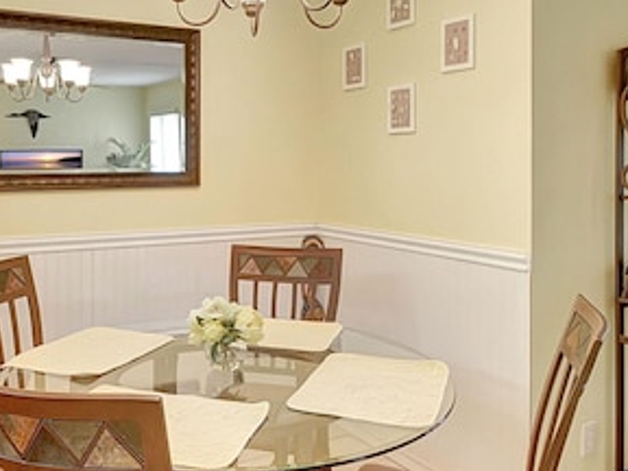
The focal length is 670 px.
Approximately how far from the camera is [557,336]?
8.79 feet

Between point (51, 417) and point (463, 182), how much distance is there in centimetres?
207

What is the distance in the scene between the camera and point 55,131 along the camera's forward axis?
2.79m

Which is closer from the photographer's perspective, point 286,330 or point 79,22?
point 286,330

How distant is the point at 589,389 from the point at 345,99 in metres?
1.64

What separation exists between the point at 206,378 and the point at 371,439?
1.67 feet

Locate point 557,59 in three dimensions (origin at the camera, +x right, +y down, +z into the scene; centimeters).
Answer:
(88, -65, 251)

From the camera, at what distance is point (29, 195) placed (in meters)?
2.77

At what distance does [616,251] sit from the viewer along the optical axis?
2.79 metres

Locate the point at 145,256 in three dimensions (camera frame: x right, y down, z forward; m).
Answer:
(-0.79, 0.09, 3.07)

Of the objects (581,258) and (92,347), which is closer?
(92,347)

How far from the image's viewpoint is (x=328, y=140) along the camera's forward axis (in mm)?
3521

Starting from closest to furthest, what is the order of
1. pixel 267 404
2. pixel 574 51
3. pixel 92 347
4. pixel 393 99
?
pixel 267 404 < pixel 92 347 < pixel 574 51 < pixel 393 99

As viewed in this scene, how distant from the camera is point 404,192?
10.0ft

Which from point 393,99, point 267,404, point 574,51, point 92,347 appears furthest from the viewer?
point 393,99

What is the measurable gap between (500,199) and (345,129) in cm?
101

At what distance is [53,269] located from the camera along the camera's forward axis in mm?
2823

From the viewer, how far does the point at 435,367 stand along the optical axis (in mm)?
1997

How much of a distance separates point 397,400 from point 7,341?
1725 mm

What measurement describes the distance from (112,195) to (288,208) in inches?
38.2

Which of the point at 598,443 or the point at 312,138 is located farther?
the point at 312,138

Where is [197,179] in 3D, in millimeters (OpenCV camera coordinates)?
(-573, -275, 3209)

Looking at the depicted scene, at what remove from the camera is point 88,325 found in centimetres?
293
